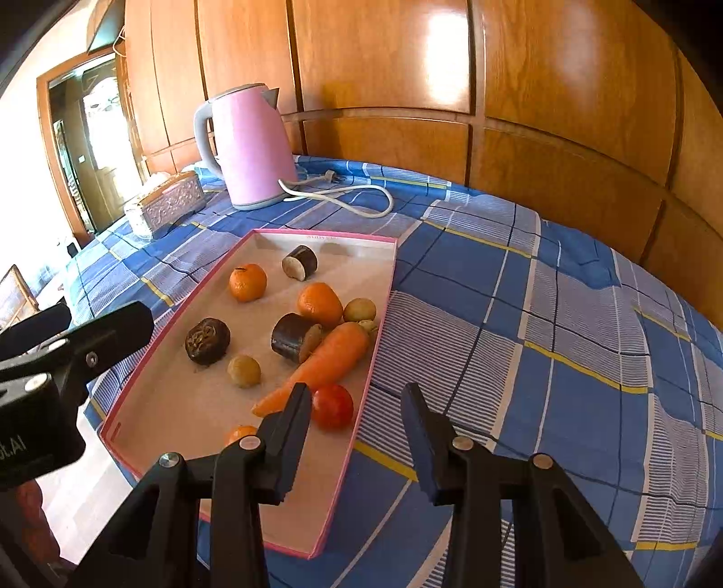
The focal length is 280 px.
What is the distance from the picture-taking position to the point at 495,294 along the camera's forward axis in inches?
10.86

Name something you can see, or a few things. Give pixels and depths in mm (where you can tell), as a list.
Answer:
- pink-rimmed shallow box (384,290)
- carrot (326,362): 191 mm
- pink kettle (249,145): 394 mm
- red fruit (333,406): 168 mm
- silver tissue box (170,201): 457 mm

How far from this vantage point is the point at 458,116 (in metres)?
0.371

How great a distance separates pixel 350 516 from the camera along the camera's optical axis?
0.136 metres

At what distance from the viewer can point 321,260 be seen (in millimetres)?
319

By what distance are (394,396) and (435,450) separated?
12.2 centimetres

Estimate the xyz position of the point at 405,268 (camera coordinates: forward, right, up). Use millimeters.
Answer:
(308, 56, 53)

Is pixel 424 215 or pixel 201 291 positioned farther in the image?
pixel 424 215

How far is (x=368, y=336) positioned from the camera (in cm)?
21.5

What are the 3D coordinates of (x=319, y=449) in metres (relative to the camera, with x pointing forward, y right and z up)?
(0.168, -0.024, -0.088)

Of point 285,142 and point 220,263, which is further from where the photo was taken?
point 285,142

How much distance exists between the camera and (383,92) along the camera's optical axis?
396 millimetres

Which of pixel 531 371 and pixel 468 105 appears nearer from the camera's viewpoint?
pixel 531 371

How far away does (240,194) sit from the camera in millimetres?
456

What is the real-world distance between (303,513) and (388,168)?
1.812ft

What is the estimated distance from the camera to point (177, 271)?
0.345 m

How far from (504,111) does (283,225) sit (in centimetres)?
41.6

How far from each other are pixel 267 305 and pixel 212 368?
0.085 m
